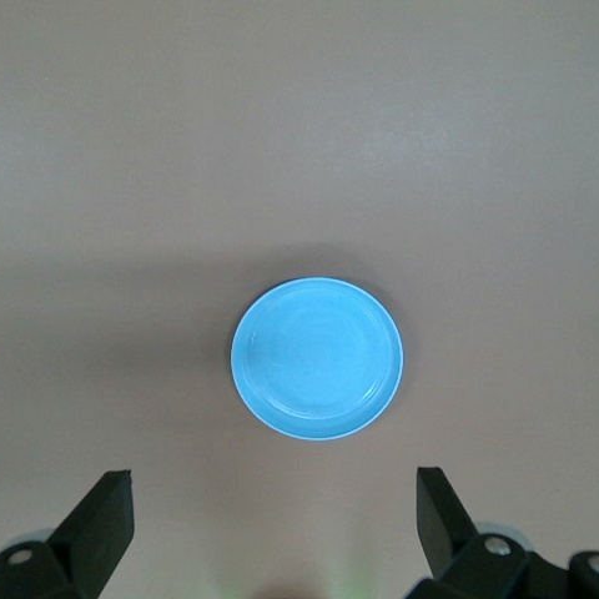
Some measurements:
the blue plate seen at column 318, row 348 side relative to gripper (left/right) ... Right.
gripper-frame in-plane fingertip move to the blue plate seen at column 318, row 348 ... 3 centimeters right, 4 centimeters down.
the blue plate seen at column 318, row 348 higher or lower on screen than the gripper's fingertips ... Higher.
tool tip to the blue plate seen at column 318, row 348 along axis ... 41 centimeters.
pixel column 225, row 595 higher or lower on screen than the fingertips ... Lower.
